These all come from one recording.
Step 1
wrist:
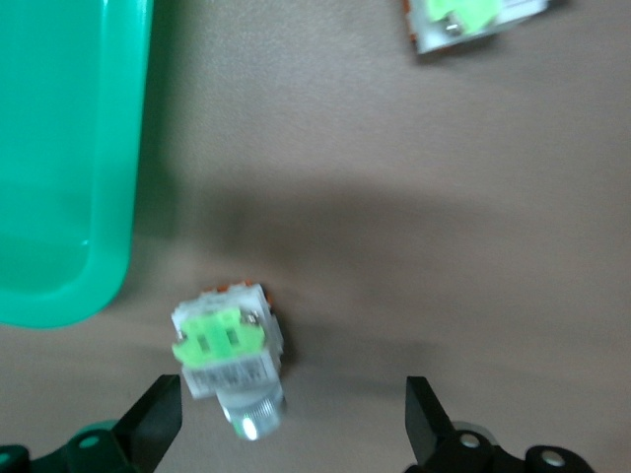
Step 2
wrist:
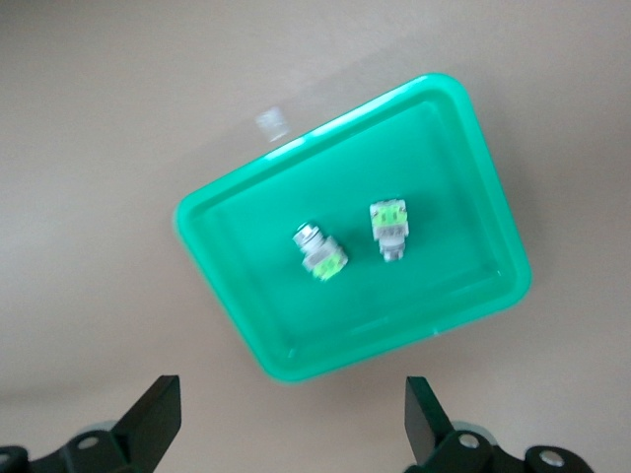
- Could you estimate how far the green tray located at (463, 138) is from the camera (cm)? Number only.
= 36.7
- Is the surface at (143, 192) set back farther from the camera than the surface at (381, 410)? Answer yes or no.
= no
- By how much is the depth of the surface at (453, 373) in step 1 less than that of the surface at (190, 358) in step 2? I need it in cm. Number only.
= 34.0
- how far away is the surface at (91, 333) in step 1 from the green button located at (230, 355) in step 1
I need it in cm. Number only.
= 7.4
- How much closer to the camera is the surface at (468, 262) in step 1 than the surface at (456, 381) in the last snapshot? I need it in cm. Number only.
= 33.0
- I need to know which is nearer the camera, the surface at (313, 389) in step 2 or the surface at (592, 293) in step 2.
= surface at (592, 293) in step 2
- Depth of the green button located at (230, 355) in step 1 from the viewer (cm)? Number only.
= 15.3
